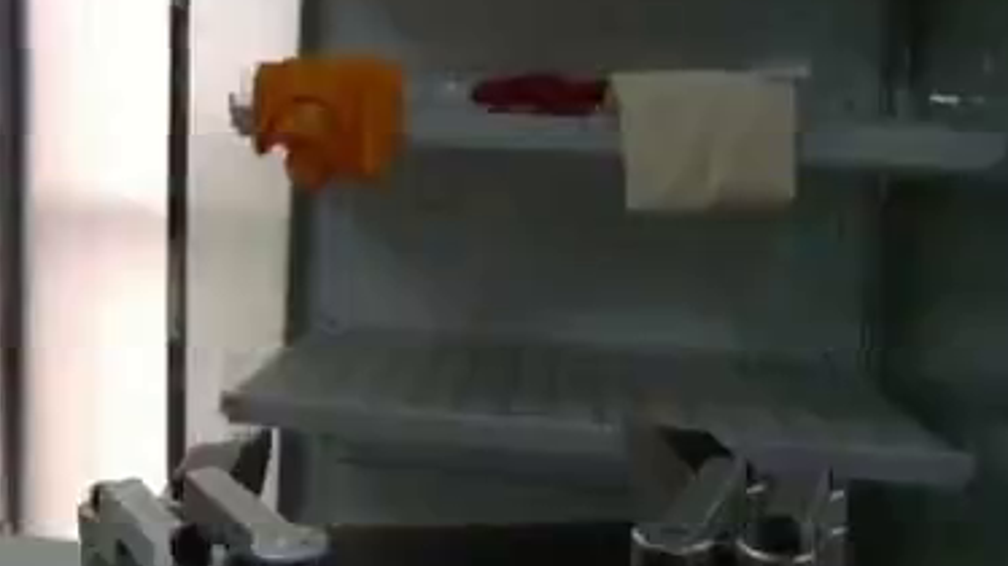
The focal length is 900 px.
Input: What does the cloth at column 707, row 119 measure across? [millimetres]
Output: roughly 192 millimetres
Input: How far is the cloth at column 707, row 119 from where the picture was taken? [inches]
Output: I'd estimate 40 inches.
